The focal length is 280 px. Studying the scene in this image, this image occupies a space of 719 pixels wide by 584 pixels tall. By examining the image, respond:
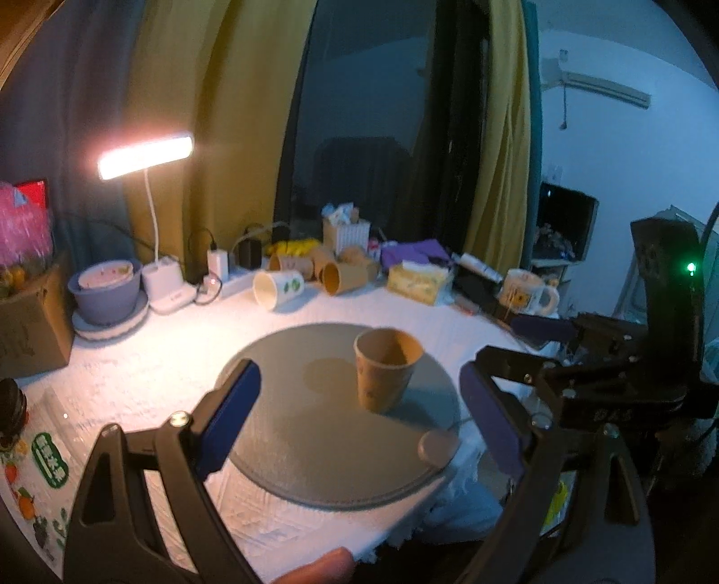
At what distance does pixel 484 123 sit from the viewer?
974 mm

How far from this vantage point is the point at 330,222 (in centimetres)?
66.5

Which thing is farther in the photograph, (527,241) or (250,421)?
(527,241)

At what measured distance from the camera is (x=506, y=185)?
1.037m

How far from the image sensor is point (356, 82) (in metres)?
0.698

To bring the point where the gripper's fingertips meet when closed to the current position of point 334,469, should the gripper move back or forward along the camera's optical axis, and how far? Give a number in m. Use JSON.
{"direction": "forward", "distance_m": 0.097}

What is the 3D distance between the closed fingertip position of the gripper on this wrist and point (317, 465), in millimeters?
173

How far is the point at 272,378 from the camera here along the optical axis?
1.097 feet

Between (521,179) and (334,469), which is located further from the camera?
(521,179)

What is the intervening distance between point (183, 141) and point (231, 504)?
0.452 m

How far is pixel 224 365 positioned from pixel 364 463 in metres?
0.230

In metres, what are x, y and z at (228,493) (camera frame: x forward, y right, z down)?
(0.181, -0.118, 0.185)

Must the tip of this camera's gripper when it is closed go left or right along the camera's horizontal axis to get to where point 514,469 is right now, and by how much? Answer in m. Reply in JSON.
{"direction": "right", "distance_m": 0.049}

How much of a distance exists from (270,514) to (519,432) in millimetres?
224

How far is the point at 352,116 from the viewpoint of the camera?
754 millimetres

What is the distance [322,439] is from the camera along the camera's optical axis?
0.260 meters

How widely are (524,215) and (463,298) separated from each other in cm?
84.0

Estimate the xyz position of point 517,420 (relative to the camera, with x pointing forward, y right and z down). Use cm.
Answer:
(7.1, 5.2, 4.2)

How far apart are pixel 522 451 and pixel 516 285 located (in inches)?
22.03

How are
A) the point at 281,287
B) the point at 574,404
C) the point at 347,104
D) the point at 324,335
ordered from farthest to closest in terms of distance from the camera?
the point at 347,104
the point at 281,287
the point at 324,335
the point at 574,404

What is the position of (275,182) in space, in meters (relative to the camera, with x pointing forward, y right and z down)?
(0.582, -0.187, -0.252)

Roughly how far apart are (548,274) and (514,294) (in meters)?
1.095

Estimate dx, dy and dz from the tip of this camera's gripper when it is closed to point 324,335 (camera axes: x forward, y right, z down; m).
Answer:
(0.309, -0.052, 0.035)

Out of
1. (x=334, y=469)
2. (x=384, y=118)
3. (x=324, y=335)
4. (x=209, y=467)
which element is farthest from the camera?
(x=384, y=118)

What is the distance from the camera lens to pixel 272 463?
0.731 ft

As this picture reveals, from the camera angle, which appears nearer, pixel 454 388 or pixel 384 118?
pixel 454 388

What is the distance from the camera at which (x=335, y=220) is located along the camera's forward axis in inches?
26.33
